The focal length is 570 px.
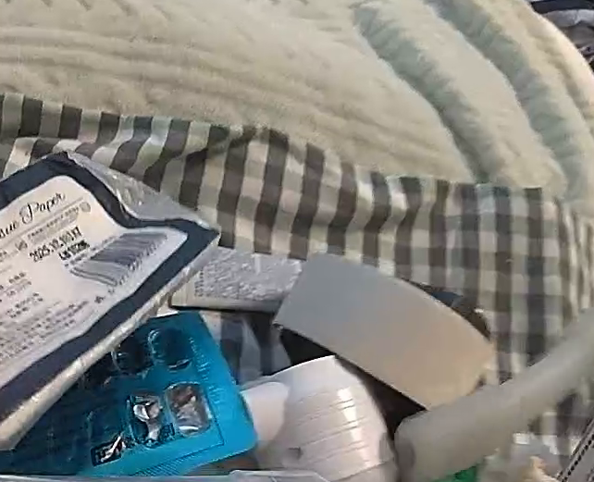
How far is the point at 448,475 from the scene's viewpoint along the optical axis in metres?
0.16

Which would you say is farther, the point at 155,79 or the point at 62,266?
the point at 155,79

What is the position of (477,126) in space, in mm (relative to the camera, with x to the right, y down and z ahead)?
(113, -72, 333)

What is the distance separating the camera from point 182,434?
0.508 feet

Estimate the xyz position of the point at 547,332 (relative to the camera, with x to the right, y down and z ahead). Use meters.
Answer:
(0.130, 0.039, 0.270)

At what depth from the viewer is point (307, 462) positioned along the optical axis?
158mm

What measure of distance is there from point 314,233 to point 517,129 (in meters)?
0.19

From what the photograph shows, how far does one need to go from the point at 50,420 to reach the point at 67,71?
0.579 feet

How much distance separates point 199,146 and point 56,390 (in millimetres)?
142

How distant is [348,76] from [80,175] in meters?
0.17

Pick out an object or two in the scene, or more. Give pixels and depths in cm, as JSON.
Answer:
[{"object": "tissue pack", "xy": [10, 299], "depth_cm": 15.4}, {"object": "pale green blanket", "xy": [197, 3], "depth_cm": 30.4}, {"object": "tape roll", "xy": [380, 327], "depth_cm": 17.5}, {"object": "blue blister pack", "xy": [151, 401], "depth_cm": 16.1}]

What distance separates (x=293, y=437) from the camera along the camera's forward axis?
161mm

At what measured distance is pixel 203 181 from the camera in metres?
0.26

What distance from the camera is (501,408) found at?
162 millimetres

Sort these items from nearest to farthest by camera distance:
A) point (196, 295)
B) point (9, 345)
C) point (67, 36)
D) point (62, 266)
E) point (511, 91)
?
point (9, 345) < point (62, 266) < point (196, 295) < point (67, 36) < point (511, 91)

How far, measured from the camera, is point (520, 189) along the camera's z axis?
11.51 inches

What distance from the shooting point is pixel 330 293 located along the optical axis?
188mm
